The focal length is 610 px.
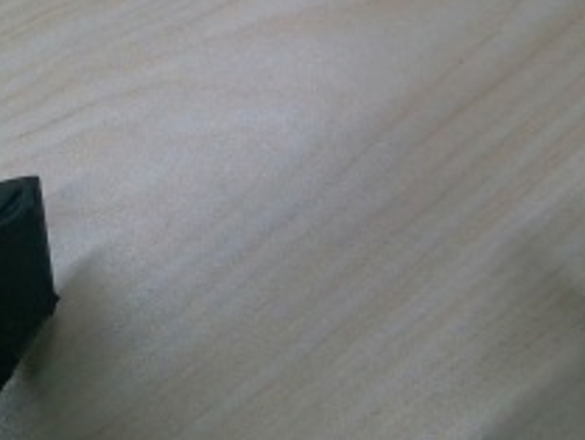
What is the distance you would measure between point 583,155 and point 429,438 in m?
0.058

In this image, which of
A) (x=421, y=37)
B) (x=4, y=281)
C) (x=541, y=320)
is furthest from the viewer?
(x=421, y=37)

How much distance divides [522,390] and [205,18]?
9.0cm

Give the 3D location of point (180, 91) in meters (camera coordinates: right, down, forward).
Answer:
(-0.022, -0.025, 0.115)

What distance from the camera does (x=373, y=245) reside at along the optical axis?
10.4 cm

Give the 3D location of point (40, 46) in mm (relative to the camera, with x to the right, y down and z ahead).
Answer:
(-51, -35, 119)

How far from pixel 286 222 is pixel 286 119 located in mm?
21

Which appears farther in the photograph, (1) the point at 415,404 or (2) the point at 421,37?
(2) the point at 421,37

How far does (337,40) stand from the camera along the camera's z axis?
0.121 metres

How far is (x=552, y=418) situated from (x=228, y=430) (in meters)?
0.049

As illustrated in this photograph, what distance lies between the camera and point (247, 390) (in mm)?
95

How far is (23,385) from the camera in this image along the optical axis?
0.094 metres

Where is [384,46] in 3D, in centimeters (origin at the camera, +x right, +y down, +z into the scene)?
(1.8, -3.5, 12.1)

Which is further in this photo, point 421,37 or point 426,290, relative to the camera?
point 421,37

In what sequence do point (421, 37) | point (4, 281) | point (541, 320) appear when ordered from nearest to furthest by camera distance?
point (4, 281) < point (541, 320) < point (421, 37)

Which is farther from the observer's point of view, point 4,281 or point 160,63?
point 160,63

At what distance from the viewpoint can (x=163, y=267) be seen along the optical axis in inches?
4.00

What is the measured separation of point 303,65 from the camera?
118 mm

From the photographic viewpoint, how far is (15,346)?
0.259ft

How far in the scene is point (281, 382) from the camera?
0.312 ft

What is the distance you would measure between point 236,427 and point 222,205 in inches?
1.42

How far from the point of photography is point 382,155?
11.1 centimetres

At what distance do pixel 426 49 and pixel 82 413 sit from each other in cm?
9.1
